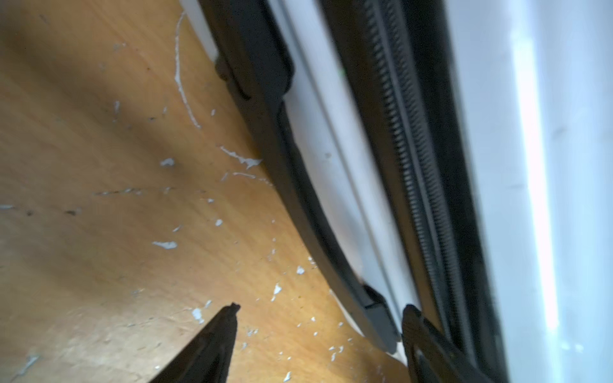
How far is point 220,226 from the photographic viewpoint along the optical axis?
0.149 metres

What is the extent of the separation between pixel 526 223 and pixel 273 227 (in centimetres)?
14.7

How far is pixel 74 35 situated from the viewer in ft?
0.333

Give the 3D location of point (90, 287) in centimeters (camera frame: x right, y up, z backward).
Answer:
(-11.1, -4.6, -10.9)

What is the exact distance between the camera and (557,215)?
2.92 inches

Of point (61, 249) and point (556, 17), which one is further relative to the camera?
point (61, 249)

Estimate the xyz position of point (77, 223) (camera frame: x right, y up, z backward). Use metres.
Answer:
(-0.114, -0.015, -0.105)

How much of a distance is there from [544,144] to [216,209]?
16.1 cm

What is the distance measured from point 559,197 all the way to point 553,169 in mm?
10

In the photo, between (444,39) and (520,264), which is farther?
(520,264)

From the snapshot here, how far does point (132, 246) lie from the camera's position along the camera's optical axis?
119 mm

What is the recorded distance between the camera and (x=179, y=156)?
0.131 meters

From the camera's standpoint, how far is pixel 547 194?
0.072 meters

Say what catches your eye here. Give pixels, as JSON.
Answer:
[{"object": "black moulded handle", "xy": [261, 59]}]

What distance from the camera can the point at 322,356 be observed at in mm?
221

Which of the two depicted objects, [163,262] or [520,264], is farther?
[163,262]

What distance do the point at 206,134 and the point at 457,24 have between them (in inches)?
5.33

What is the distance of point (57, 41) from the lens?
9.8 cm
